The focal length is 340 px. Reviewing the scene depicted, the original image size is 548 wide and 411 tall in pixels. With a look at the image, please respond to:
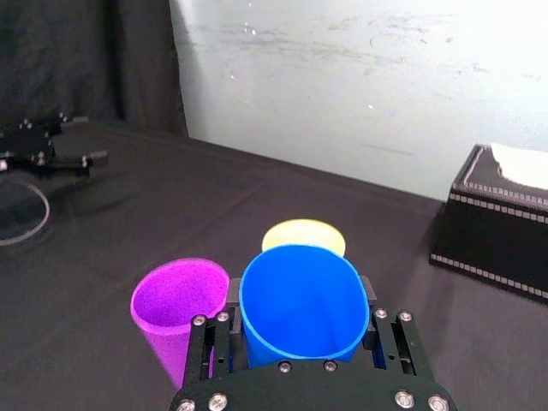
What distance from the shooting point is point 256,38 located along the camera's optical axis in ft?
2.709

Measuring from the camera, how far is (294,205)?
46.8 centimetres

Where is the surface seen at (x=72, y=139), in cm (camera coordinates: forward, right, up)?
(72.5, -44.4, 15.6)

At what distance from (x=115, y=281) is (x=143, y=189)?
205mm

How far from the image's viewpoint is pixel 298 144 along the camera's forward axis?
0.890 meters

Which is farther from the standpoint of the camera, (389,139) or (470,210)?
(389,139)

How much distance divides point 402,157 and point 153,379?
657 millimetres

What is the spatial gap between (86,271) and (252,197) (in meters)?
0.230

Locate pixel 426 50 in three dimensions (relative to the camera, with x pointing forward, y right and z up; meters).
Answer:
(0.624, 0.279, 0.299)

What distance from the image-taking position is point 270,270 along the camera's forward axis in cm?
18.2

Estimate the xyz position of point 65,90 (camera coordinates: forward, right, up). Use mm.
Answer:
(783, -496, 283)

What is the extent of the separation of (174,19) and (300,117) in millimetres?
478

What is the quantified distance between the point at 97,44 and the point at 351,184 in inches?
27.62

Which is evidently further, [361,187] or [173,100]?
[173,100]

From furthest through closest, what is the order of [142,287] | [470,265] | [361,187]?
[361,187] → [470,265] → [142,287]

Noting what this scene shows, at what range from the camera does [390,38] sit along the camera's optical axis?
0.651 meters

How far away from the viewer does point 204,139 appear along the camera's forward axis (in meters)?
1.103

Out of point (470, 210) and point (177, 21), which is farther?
point (177, 21)

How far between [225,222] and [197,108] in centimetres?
73.0

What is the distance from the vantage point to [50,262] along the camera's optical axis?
0.375m

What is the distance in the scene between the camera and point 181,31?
0.956 meters

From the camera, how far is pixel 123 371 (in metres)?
0.261

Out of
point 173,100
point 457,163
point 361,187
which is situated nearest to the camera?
point 361,187
